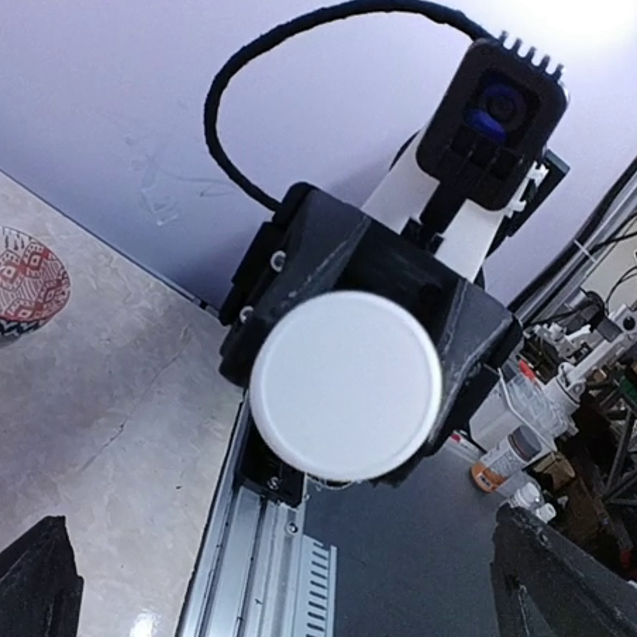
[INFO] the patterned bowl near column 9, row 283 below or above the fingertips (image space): above
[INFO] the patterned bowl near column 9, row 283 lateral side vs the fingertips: left
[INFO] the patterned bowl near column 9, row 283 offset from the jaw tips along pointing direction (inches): 12.7
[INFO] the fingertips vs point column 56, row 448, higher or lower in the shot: lower
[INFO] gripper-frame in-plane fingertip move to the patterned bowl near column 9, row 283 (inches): 9.8 left / 3.3 down
